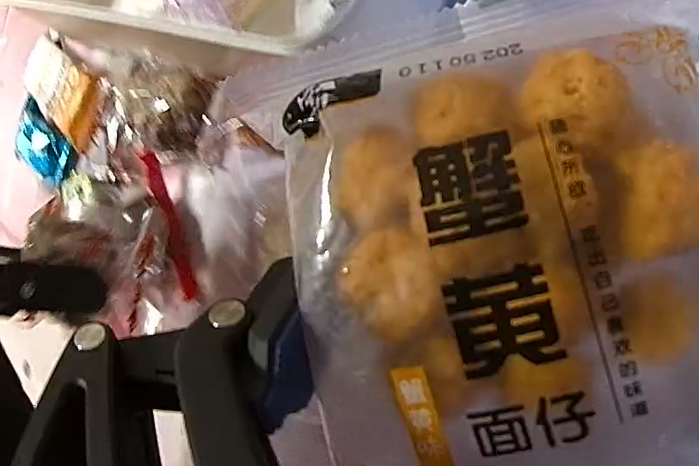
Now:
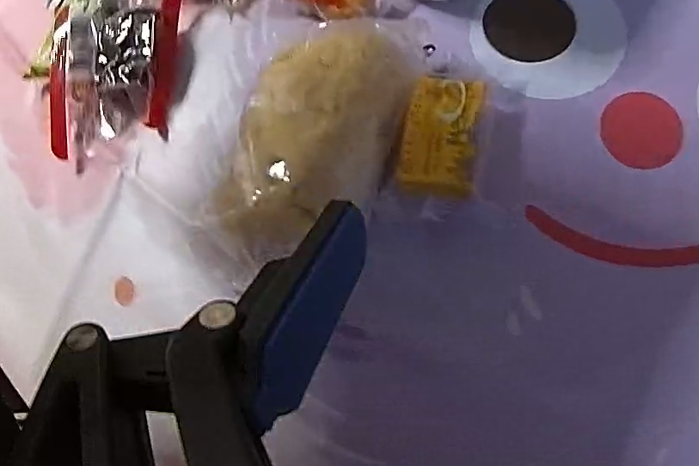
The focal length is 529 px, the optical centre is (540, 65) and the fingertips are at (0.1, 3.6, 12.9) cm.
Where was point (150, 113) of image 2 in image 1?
[183, 288]
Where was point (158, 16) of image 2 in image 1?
[154, 203]
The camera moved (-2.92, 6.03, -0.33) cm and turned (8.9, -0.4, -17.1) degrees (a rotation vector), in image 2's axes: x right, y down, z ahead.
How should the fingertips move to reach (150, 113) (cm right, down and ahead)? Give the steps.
Match in image 1: (183, 288)
Lens distortion: too large to triangulate
Depth by eye: about 18.6 cm
Right of the camera: about -17.1 cm
Down from the camera: about 2.1 cm
From the fingertips = (right, down, depth) - fingertips = (-17.1, 2.1, 18.6) - (0.1, 3.6, 12.9) = (-17.2, -1.5, 5.7) cm
If I closed now, would that point be between the fingertips? no
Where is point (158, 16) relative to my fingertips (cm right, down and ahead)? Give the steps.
Match in image 1: (154, 203)
Lens distortion: too large to triangulate
Depth by eye: about 19.9 cm
Right of the camera: about -17.8 cm
Down from the camera: about -2.3 cm
From the fingertips = (right, down, depth) - fingertips = (-17.8, -2.3, 19.9) - (0.1, 3.6, 12.9) = (-17.9, -5.9, 7.0) cm
If I closed now, would that point be between the fingertips? no
